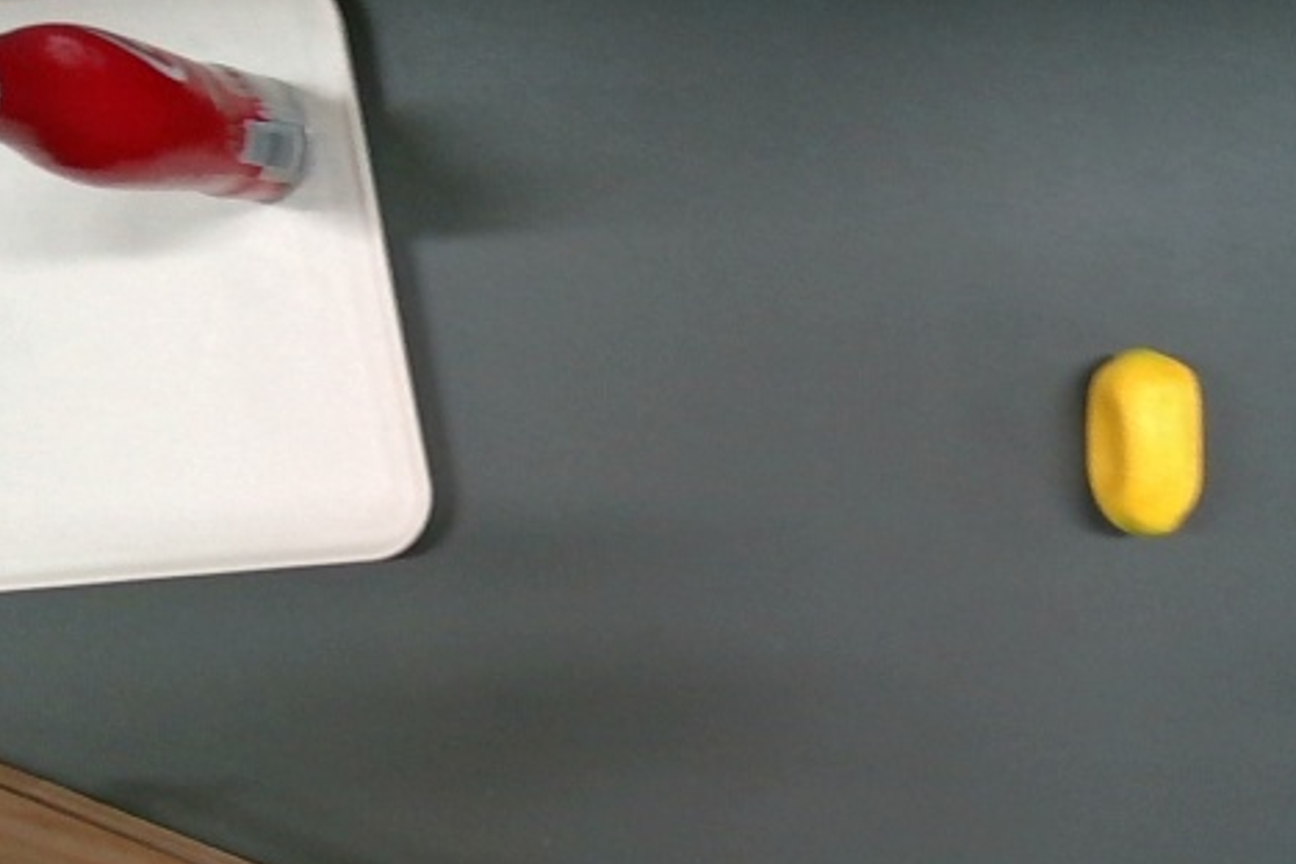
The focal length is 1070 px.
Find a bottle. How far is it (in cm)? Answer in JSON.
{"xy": [92, 106], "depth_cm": 34.0}
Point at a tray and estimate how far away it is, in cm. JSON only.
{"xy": [162, 386], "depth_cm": 49.3}
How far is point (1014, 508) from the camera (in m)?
0.503
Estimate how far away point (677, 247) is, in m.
0.472
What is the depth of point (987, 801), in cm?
54.6
